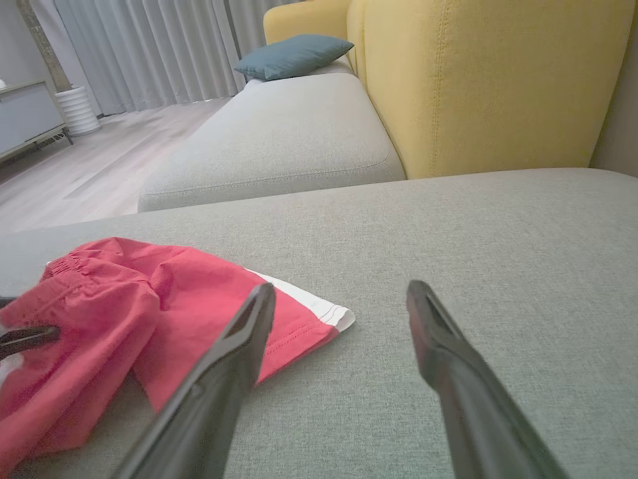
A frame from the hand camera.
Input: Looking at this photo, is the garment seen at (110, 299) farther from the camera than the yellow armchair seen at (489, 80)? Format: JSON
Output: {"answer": false}
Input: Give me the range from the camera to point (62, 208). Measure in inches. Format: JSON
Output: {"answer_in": 64.6}
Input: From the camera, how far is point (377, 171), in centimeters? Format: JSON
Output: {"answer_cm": 64.9}
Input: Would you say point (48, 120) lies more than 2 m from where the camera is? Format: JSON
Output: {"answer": true}
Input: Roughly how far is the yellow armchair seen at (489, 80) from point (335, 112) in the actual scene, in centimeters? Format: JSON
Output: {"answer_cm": 48.1}
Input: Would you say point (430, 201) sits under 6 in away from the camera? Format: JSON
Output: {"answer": false}
